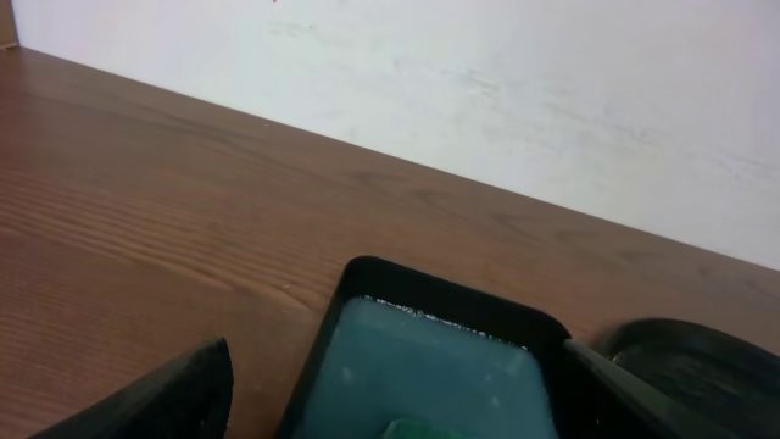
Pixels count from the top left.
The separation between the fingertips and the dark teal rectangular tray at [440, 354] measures 0.222 m.
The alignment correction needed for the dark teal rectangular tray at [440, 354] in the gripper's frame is 0.036 m to the right and 0.153 m down.
